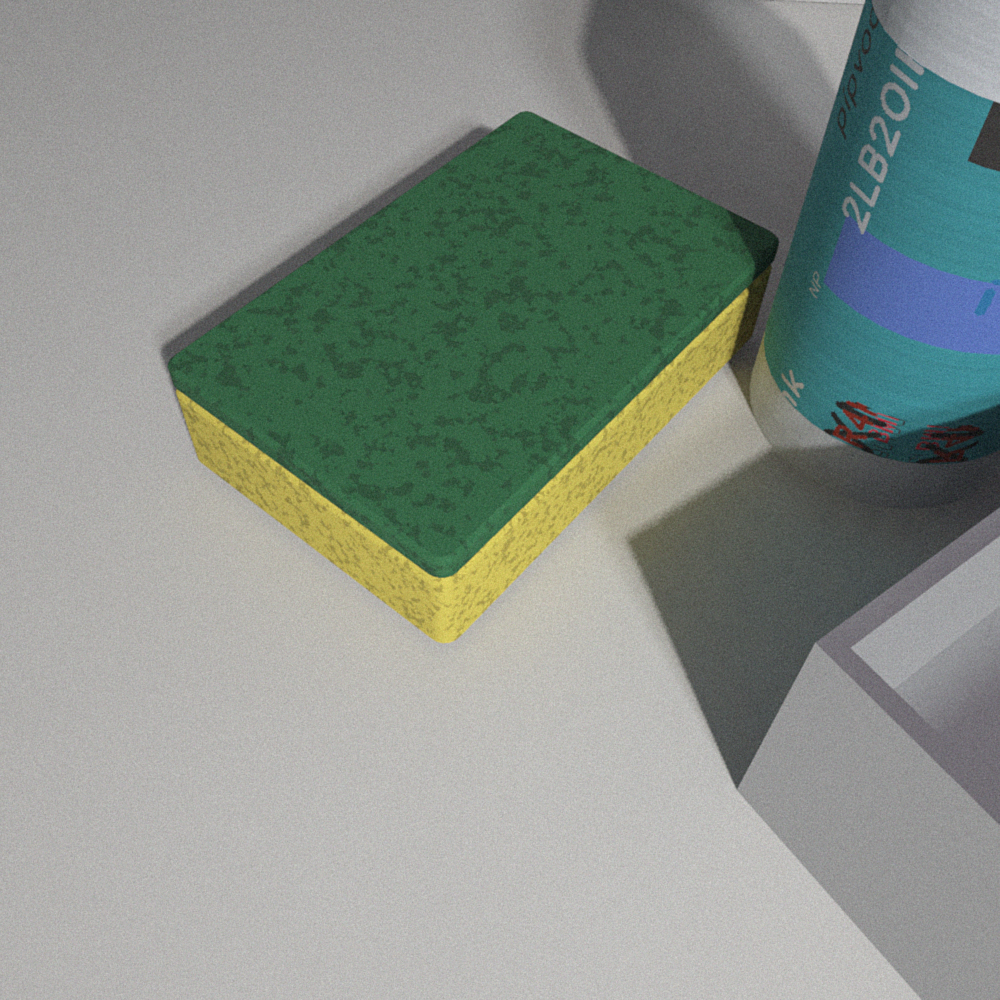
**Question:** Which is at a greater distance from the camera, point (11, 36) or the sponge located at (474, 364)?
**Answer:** point (11, 36)

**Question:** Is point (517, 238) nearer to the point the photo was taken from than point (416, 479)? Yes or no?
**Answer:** no

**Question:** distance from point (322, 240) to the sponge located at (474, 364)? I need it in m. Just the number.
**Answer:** 0.085

